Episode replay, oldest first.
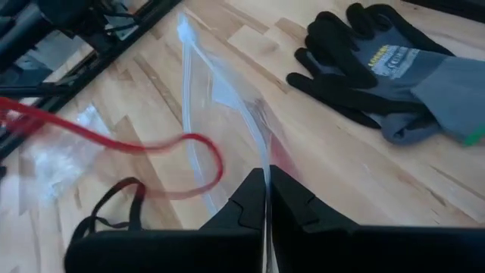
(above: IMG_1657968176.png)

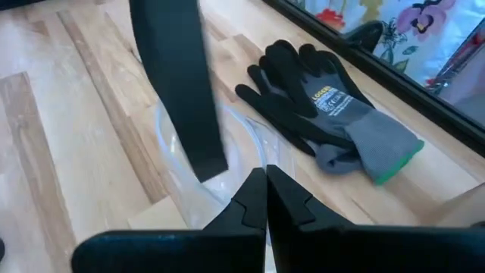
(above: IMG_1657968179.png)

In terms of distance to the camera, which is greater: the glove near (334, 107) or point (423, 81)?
point (423, 81)

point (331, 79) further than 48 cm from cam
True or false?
false

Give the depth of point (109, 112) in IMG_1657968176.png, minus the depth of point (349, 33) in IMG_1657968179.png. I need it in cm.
10.7 cm

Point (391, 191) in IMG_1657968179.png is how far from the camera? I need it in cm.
25.6 cm

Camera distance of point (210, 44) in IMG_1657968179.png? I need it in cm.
39.1 cm

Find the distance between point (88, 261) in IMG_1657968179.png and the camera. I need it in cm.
3.5 cm

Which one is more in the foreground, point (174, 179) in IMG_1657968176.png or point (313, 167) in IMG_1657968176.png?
point (313, 167) in IMG_1657968176.png

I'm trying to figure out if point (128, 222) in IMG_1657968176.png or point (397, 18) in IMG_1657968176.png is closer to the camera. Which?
point (397, 18) in IMG_1657968176.png

